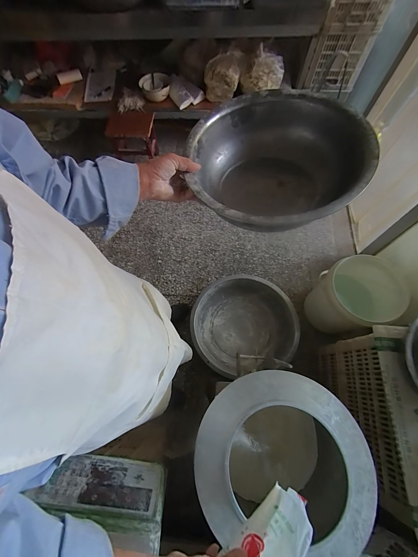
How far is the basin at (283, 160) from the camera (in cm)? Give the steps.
Endpoints: (184, 153), (380, 153)
Real span ~ 39.5 cm
Span in pixels = 380 - 184 = 196 px
Focal length ~ 230 px
Distance = focal length * real span / span in pixels = 230 * 39.5 / 196 = 46.4 cm
